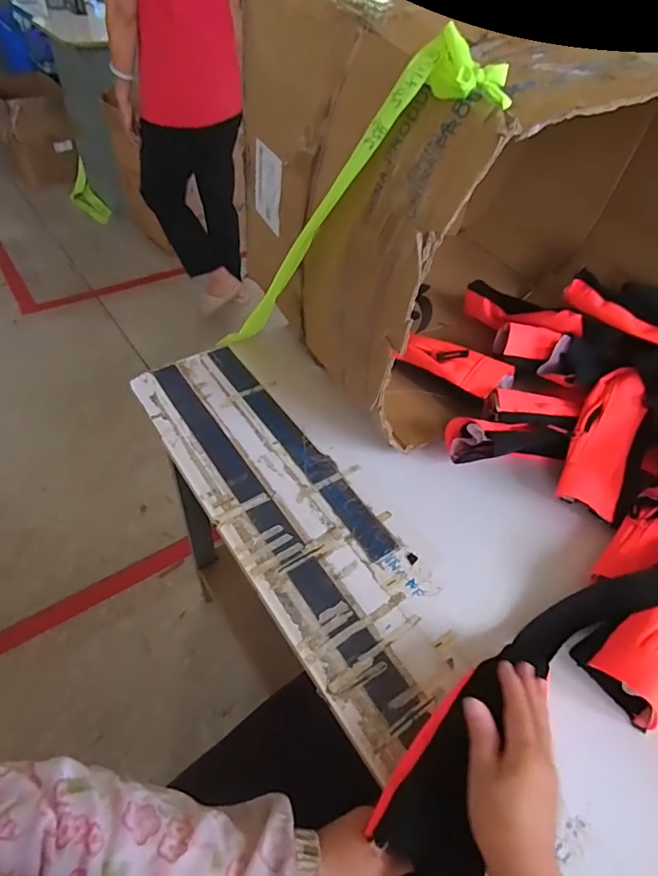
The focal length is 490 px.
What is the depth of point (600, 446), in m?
0.635
